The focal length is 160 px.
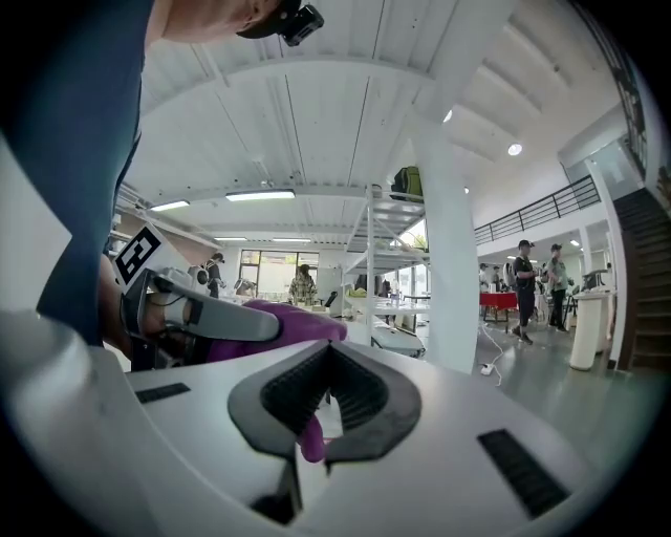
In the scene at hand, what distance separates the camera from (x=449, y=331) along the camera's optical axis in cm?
79.8

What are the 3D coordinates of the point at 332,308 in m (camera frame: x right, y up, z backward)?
(-0.074, -1.448, -5.107)

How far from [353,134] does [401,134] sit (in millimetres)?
536

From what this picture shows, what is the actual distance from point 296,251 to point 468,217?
16.415 ft

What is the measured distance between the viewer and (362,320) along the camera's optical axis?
2.392 metres

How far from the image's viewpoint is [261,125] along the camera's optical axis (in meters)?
1.355

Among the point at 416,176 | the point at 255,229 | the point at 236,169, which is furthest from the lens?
the point at 255,229

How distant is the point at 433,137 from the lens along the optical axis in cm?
95.9

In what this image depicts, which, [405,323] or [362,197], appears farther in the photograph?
[405,323]

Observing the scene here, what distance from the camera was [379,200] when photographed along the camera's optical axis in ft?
3.930

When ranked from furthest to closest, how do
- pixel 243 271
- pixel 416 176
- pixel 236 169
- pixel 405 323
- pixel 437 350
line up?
pixel 243 271 → pixel 405 323 → pixel 236 169 → pixel 416 176 → pixel 437 350

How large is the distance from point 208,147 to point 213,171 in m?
0.562

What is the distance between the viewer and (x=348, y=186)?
2565 millimetres

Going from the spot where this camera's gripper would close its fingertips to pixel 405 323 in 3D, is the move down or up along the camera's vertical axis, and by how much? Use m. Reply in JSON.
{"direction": "down", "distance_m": 1.214}

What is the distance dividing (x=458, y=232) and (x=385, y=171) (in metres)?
1.686

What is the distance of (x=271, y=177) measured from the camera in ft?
7.626

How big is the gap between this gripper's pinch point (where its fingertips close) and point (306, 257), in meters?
5.382

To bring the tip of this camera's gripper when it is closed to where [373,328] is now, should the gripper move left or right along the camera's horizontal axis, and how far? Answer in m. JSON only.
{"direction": "right", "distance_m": 0.324}

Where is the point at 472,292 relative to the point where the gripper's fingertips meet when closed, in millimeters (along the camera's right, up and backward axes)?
(854, -116, -690)

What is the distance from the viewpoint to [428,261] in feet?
3.766

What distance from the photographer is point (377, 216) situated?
1.481m

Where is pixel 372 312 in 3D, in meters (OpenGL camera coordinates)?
(0.254, -0.320, -1.036)

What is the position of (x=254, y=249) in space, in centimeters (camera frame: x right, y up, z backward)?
(-284.5, 55.3, -523.5)

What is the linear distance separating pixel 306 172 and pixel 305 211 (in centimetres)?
136.6

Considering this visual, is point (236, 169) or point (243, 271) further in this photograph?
point (243, 271)

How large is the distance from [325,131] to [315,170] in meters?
0.715

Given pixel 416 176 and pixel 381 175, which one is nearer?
pixel 416 176
